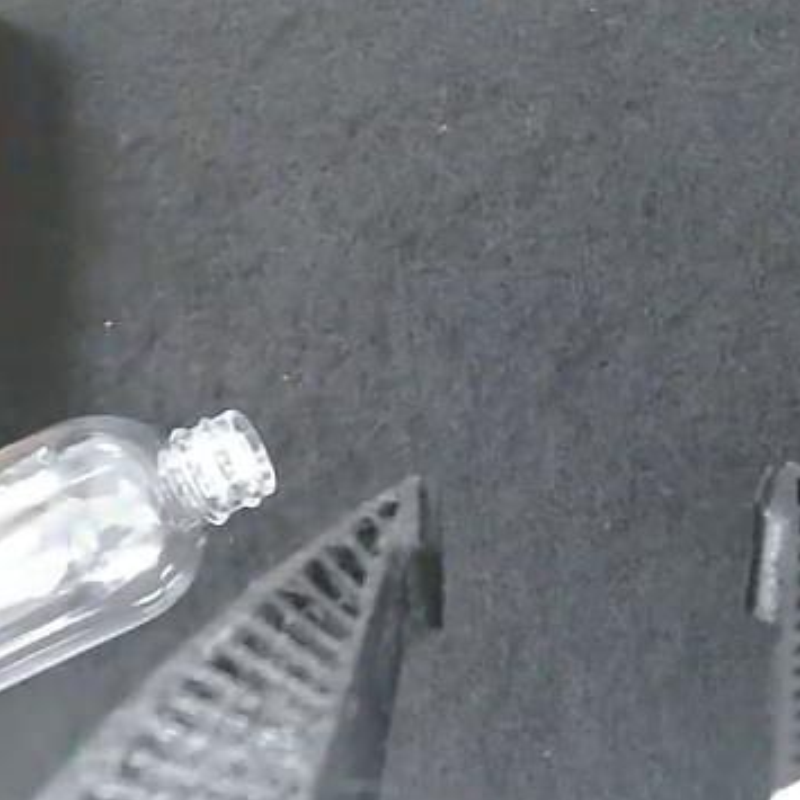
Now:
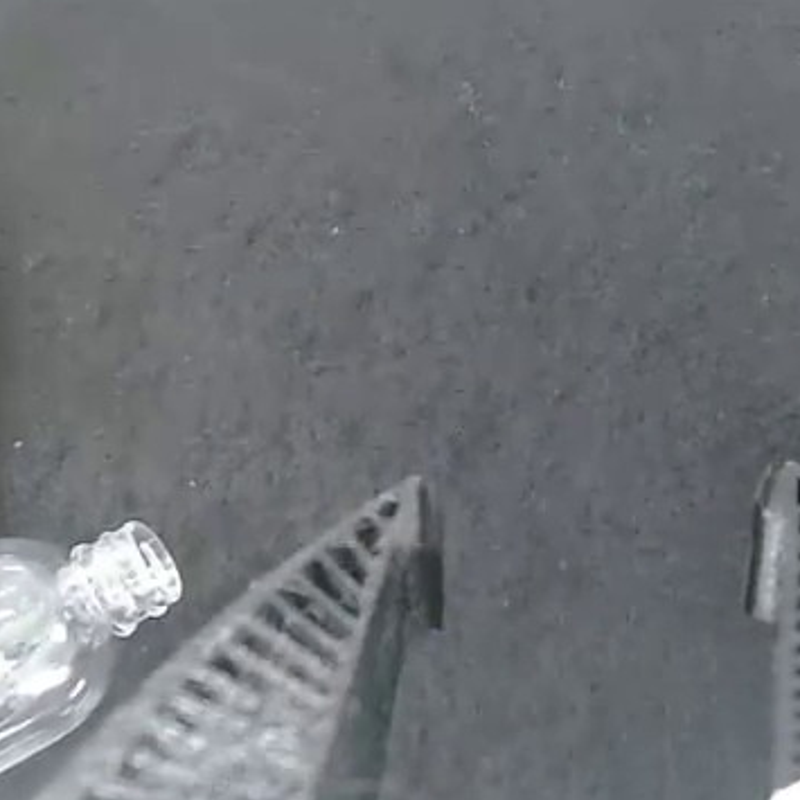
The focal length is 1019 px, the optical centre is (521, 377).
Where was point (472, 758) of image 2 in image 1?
[560, 679]
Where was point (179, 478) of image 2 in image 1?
[271, 371]
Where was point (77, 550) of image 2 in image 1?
[176, 434]
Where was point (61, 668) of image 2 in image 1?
[153, 550]
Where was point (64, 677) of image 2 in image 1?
[155, 560]
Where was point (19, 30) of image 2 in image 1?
out of view
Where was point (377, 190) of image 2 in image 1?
[488, 88]
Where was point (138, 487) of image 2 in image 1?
[229, 377]
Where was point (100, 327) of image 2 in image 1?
[195, 211]
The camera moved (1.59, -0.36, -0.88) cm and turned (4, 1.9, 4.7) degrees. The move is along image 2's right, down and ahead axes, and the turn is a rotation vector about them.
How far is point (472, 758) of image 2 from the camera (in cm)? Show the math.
Same point in image 1: (560, 679)
Lens distortion: small
With the camera's turn undone = (560, 679) rotated by (-4, -1.9, -4.7) degrees = (555, 755)
Parallax in x = 555 − 472 = 83 px
Pixels from centre = 555 − 521 = 34 px
Depth = (focal length × move right − pixels from centre × move ahead) / parallax = (1019 × 1.59 − 34 × (-0.88)) / 83 = (1620.21 − (-29.92)) / 83 = 1650.13 / 83 = 19.9 cm
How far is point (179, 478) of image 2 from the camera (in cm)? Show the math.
Same point in image 1: (271, 371)
Lens distortion: small
With the camera's turn undone = (271, 371) rotated by (-4, -1.9, -4.7) degrees = (237, 465)
Parallax in x = 237 − 179 = 58 px
Pixels from centre = 237 − 521 = -284 px
Depth = (focal length × move right − pixels from centre × move ahead) / parallax = (1019 × 1.59 − (-284) × (-0.88)) / 58 = (1620.21 − 249.92) / 58 = 1370.29 / 58 = 23.6 cm
